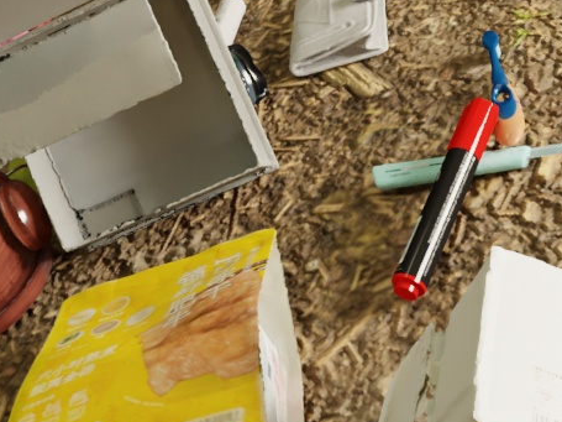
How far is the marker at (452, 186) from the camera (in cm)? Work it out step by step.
Edges: (487, 100), (403, 299)
Physical size across the view: about 13.3 cm
Apparent size = sqrt((487 - 403)^2 + (299 - 100)^2) = 216 px
Focal length: about 1130 px
Depth = focal length * physical size / apparent size = 1130 * 13.3 / 216 = 69.6 cm
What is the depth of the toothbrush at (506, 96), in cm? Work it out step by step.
Edges: (494, 31), (510, 146)
Physical size across the view: about 7.9 cm
Apparent size = sqrt((510 - 494)^2 + (146 - 31)^2) = 116 px
Depth = focal length * physical size / apparent size = 1130 * 7.9 / 116 = 77.0 cm
